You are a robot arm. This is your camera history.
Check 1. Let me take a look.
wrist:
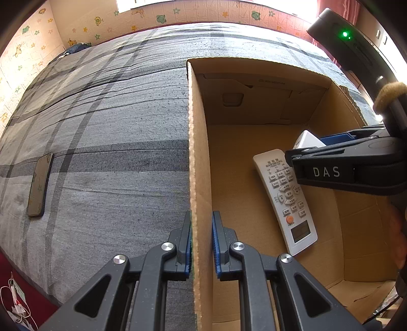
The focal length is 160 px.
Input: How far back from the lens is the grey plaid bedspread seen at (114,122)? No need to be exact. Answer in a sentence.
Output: From the viewpoint of this photo, the grey plaid bedspread seen at (114,122) is 26 cm away.
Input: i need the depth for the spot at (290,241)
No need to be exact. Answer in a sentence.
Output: By my estimate, the spot at (290,241) is 15 cm from the camera.
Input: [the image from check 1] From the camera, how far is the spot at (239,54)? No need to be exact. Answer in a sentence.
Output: The depth of the spot at (239,54) is 37 cm.
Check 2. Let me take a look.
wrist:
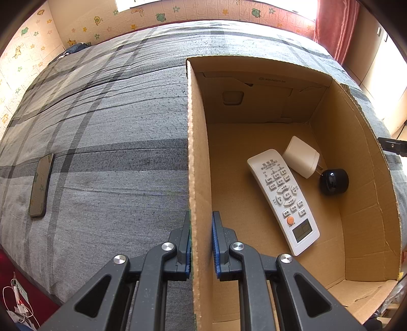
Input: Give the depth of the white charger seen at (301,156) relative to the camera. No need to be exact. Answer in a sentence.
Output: The camera sees the white charger seen at (301,156) at a depth of 18 cm.
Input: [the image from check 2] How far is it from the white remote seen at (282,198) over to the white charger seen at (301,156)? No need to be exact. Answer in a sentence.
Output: The straight-line distance between the white remote seen at (282,198) and the white charger seen at (301,156) is 7 cm.
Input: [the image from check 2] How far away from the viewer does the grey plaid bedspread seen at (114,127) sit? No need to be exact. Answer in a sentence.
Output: The distance from the camera to the grey plaid bedspread seen at (114,127) comes out to 25 cm.
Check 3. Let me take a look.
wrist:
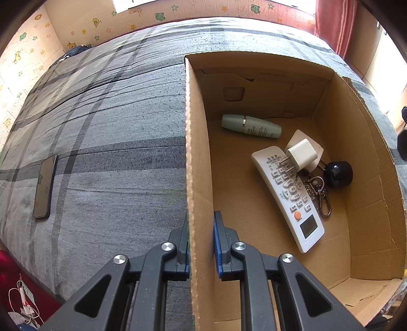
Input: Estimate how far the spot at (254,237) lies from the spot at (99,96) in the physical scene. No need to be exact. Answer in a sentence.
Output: From the spot at (99,96) to the spot at (254,237) it is 47 cm.
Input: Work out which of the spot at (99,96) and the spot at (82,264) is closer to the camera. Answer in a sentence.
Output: Of the two, the spot at (99,96) and the spot at (82,264), the one nearest the camera is the spot at (82,264).
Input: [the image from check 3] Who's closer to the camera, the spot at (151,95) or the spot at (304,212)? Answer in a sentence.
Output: Of the spot at (151,95) and the spot at (304,212), the camera is closer to the spot at (304,212).
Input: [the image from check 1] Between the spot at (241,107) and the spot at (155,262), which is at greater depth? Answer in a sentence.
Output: From the camera's viewpoint, the farther of the spot at (241,107) and the spot at (155,262) is the spot at (241,107).
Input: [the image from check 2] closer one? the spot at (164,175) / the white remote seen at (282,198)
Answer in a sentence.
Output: Comparing the spot at (164,175) and the white remote seen at (282,198), the smaller distance from the camera belongs to the white remote seen at (282,198).
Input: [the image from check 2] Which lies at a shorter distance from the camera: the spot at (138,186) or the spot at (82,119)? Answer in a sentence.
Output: Of the spot at (82,119) and the spot at (138,186), the one nearer the lens is the spot at (138,186).
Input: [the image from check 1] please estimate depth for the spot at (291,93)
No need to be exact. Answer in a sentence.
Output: The scene depth at the spot at (291,93) is 18 cm.
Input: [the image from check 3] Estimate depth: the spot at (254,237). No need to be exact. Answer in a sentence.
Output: The distance from the camera to the spot at (254,237) is 16 cm.
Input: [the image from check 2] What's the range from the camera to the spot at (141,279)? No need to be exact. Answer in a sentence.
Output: The range from the camera to the spot at (141,279) is 5 cm.
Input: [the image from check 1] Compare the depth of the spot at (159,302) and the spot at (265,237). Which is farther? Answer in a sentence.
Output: In terms of distance to the camera, between the spot at (159,302) and the spot at (265,237) the larger belongs to the spot at (265,237).
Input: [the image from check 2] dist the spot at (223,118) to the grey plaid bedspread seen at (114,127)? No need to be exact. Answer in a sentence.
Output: In the real scene, the spot at (223,118) and the grey plaid bedspread seen at (114,127) are separated by 20 cm, point to point.
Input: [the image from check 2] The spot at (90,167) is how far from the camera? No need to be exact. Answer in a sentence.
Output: The estimated depth of the spot at (90,167) from the camera is 22 cm.
